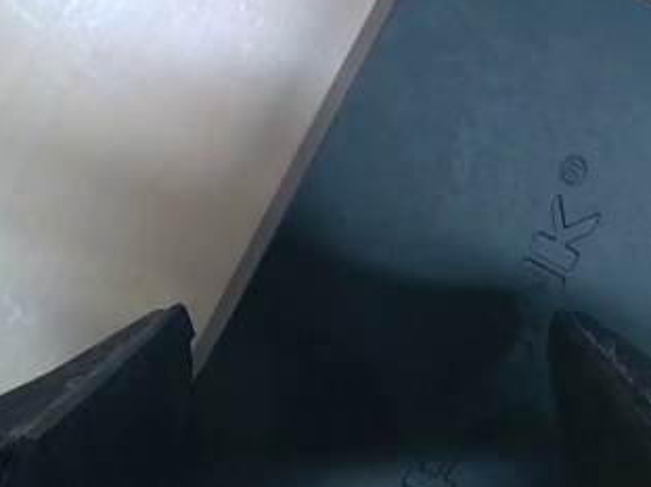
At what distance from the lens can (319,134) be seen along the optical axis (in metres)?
0.146

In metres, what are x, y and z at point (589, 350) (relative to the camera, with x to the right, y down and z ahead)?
(0.040, 0.016, 0.121)

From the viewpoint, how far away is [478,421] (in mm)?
152

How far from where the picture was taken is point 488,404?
151 millimetres

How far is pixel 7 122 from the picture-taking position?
0.156m

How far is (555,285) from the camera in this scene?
150mm

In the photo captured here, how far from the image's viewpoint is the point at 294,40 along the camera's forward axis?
16.2 cm

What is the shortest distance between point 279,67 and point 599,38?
61 millimetres

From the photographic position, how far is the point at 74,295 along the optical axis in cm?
16.3

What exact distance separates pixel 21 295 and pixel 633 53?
123mm

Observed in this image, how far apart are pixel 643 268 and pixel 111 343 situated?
0.317ft

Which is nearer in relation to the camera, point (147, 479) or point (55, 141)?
point (147, 479)

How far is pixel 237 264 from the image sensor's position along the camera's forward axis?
16.7cm

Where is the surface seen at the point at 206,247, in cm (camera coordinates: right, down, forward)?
(-2.3, 0.1, 16.6)

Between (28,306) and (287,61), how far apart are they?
0.225 feet

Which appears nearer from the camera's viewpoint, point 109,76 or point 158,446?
point 158,446

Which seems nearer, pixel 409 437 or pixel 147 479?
pixel 147 479

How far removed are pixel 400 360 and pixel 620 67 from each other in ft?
0.219

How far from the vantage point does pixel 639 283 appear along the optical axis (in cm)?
15.2

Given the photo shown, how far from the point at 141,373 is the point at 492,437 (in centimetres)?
6.7

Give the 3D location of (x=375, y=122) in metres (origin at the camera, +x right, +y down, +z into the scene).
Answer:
(0.009, -0.021, 0.141)
